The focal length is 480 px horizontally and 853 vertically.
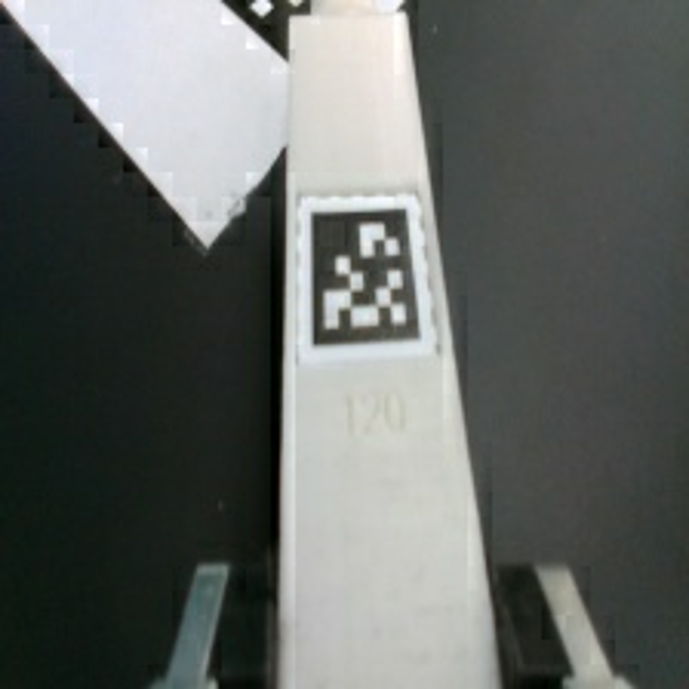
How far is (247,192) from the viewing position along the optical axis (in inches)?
5.79

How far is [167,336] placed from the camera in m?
0.128

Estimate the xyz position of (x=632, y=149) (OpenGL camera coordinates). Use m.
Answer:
(0.095, 0.036, -0.163)

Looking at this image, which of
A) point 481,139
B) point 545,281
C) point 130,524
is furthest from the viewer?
point 481,139

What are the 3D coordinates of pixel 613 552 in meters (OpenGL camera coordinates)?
(0.060, -0.027, -0.111)

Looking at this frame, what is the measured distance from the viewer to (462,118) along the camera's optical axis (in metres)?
0.167

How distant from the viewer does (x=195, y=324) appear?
13.0cm

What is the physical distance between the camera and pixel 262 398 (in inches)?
4.80

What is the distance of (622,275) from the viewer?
0.143m

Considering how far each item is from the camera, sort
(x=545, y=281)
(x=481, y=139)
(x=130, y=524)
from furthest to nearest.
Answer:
(x=481, y=139)
(x=545, y=281)
(x=130, y=524)

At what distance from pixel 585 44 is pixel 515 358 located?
96mm

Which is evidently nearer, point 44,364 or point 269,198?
point 44,364

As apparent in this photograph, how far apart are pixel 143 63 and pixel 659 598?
174 millimetres

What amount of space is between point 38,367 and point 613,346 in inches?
5.94

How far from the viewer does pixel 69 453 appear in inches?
4.53

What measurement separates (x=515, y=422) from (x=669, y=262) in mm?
62

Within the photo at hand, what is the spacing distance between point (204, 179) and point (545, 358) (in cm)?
10.3

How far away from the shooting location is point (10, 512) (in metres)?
0.109

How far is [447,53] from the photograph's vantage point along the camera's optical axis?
18.1 centimetres

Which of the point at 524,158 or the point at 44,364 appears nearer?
the point at 44,364

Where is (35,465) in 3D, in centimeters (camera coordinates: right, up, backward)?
(-7.3, -1.7, -11.3)

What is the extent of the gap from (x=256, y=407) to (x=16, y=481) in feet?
0.180
